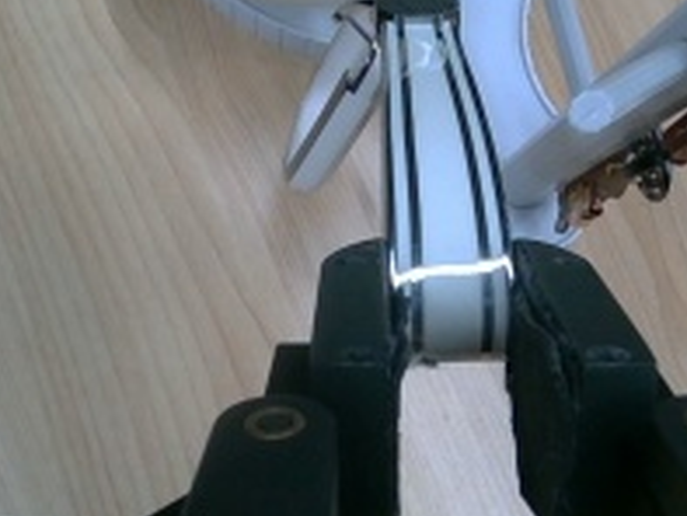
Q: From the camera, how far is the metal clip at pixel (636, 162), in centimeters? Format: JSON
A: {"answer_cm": 20.1}
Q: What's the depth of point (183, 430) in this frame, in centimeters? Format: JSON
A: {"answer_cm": 26.5}
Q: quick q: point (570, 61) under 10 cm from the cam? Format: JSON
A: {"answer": false}
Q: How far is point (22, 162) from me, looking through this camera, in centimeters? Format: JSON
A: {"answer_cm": 27.4}
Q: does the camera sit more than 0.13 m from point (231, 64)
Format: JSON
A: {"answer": true}
